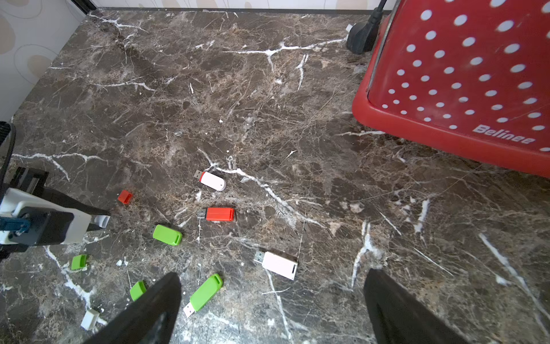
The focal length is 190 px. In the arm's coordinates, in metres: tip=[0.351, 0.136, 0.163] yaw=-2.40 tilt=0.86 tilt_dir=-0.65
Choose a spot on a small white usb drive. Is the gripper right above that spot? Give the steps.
Small white usb drive: pixel (278, 264)
Going straight down, the gripper lands at: (300, 264)
Offset right in the image ≈ -0.025 m
Offset up in the image ≈ 0.000 m
Image right, in the arm's axes = (cos(yaw), sin(yaw)) = (cos(-2.40), sin(-2.40)) = (-0.737, -0.675)
Image up, in the arm's axes = (-sin(yaw), cos(yaw)) = (0.675, -0.737)
Move = offset right · image right + offset up · image up = -0.025 · (-0.737, -0.675) + 0.000 · (0.675, -0.737) = (0.018, 0.017) m
New position = tip + move = (0.351, 0.136) + (0.018, 0.017) = (0.369, 0.153) m
Distance to move = √(0.018² + 0.017²) = 0.025 m
Lined up (within 0.02 m)? 0.025 ≥ 0.02, so no
